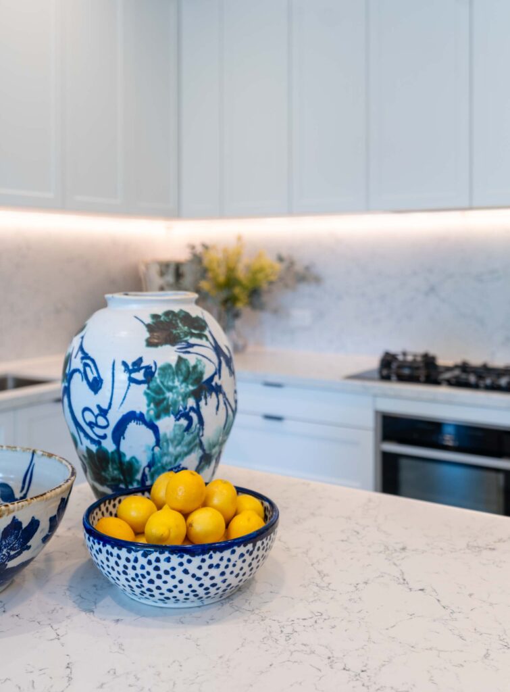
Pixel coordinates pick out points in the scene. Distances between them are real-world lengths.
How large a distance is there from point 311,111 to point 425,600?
243 cm

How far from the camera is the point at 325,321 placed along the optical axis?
3293 millimetres

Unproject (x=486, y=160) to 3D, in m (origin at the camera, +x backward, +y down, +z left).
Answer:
(-2.50, -0.69, -0.86)

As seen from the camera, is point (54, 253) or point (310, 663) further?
point (54, 253)

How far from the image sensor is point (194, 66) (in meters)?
3.23

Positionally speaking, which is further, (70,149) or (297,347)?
(297,347)

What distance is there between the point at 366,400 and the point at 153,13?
206cm

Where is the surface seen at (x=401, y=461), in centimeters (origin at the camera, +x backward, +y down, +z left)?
(-248, 43, -54)

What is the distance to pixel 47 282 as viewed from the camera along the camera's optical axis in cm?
310

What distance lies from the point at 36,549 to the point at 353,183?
229 centimetres

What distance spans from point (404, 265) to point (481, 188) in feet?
1.94

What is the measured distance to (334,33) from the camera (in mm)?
2797

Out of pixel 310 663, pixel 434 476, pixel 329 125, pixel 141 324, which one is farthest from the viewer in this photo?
pixel 329 125

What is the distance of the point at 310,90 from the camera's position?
2885 millimetres

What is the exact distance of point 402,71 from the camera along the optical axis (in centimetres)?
264

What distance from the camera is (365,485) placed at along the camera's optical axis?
2566 mm

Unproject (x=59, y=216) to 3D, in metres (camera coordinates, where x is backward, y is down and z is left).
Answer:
(-3.09, -0.59, 0.90)

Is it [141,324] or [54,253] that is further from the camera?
[54,253]

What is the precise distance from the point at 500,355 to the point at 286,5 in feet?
5.77

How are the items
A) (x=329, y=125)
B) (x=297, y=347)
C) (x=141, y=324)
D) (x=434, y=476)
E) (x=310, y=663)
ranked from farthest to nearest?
1. (x=297, y=347)
2. (x=329, y=125)
3. (x=434, y=476)
4. (x=141, y=324)
5. (x=310, y=663)

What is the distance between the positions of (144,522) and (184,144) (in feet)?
8.93

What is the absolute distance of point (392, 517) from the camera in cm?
116

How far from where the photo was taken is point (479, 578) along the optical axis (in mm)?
918
